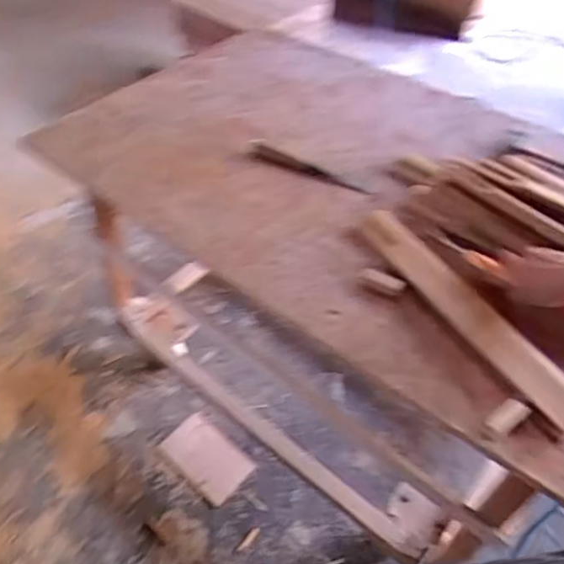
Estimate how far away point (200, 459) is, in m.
1.403
